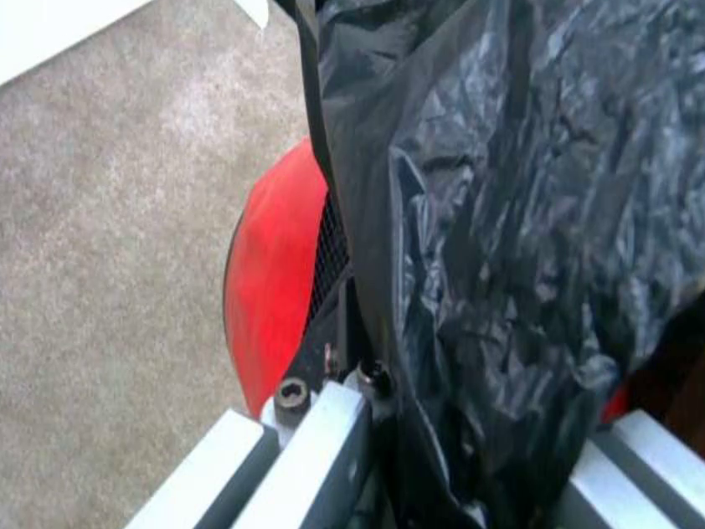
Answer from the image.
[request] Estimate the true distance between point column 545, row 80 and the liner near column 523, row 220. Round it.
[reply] ~2 cm.
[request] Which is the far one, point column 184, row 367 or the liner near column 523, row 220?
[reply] Point column 184, row 367.
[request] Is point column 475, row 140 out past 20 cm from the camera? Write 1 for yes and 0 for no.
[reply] 0
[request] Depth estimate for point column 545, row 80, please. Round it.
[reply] ~8 cm.
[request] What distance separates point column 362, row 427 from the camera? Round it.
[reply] ~8 cm.
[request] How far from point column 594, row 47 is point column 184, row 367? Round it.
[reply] ~52 cm.
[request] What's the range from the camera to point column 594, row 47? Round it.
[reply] ~8 cm.
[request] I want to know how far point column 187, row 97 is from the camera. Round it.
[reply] ~71 cm.
